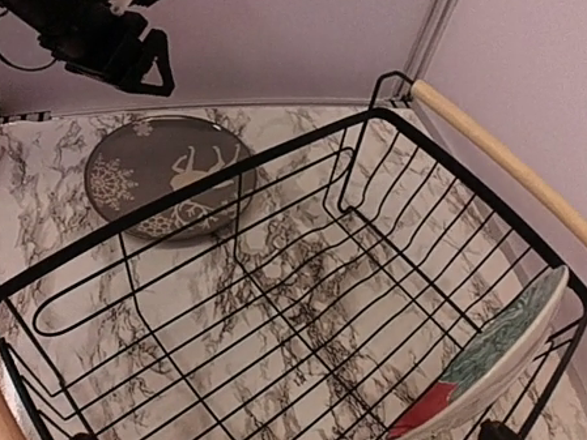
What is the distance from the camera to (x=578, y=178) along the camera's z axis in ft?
1.65

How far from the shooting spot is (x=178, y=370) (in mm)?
383

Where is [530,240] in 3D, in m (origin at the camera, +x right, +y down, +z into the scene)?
(0.234, 0.019, 0.403)

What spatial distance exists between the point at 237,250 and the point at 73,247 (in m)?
0.23

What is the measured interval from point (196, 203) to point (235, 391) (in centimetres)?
22.8

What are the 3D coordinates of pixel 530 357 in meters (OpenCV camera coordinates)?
(0.166, 0.094, 0.275)

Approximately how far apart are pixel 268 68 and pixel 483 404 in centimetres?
62.1

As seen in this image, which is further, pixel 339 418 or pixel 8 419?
pixel 339 418

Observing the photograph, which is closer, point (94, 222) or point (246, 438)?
point (246, 438)

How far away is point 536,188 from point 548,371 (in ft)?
0.85

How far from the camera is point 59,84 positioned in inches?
24.85

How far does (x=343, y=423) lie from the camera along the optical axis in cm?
40.3

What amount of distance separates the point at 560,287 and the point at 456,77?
53.1cm

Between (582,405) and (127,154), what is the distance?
0.67m

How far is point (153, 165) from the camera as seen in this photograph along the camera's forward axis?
0.55 meters

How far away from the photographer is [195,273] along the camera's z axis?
477mm

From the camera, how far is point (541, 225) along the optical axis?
567 millimetres

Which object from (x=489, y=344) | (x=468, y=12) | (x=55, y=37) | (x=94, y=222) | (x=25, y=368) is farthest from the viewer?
(x=468, y=12)

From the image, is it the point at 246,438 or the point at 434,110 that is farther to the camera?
the point at 434,110

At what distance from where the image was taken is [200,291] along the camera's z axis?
0.46 meters

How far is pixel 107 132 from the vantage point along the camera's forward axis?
58.9 centimetres

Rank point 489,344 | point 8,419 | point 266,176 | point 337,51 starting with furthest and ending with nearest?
1. point 337,51
2. point 266,176
3. point 489,344
4. point 8,419

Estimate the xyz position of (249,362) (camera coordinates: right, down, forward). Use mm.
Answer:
(-43, 139, 425)
